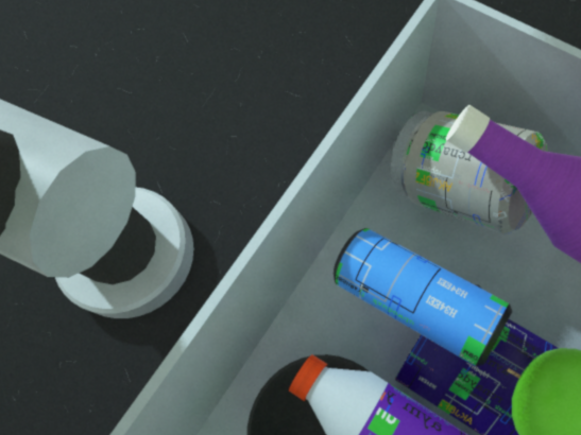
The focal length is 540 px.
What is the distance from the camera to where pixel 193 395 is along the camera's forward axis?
1.433 feet

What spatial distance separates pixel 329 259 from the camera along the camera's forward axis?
1.801ft

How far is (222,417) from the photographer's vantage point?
51.0 centimetres

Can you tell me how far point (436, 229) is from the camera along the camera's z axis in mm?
544

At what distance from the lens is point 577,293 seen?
0.502 metres

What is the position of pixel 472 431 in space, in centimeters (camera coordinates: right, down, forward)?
(16.6, 19.7, 47.3)

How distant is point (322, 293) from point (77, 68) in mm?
405

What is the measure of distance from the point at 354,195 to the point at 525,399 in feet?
0.884

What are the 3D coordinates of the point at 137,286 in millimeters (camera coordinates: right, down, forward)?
(-144, 67, 533)

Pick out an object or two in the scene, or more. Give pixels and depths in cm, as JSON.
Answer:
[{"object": "jar", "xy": [456, 175], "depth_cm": 42.3}, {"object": "can", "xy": [422, 295], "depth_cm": 38.4}]

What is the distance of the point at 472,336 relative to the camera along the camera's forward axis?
1.202 feet

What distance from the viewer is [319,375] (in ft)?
1.224

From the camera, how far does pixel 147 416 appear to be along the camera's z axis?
1.221ft

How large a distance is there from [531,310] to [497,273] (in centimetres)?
4.8
